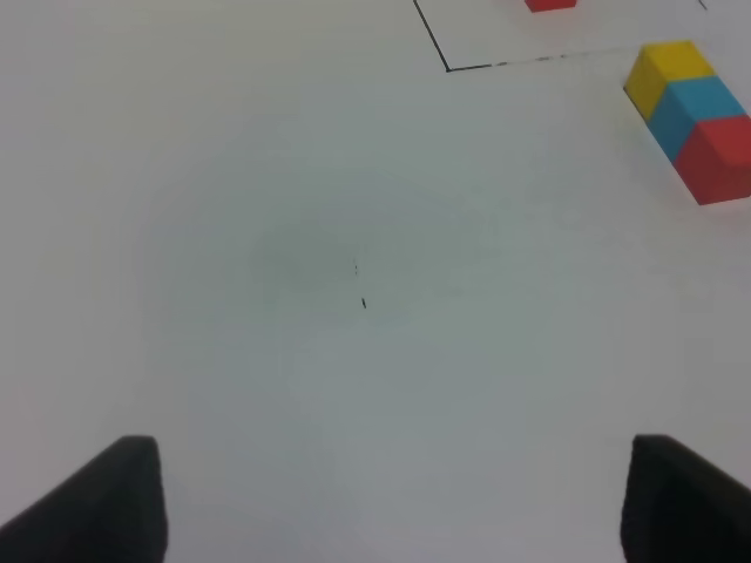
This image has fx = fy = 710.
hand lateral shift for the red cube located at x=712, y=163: 0.206 meters to the right
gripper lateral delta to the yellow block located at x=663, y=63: 0.191 meters to the right
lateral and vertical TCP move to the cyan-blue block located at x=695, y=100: 0.203 meters to the right and 0.004 meters up
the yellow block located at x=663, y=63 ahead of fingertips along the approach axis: 0.406 meters
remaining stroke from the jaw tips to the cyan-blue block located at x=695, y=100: 0.375 meters
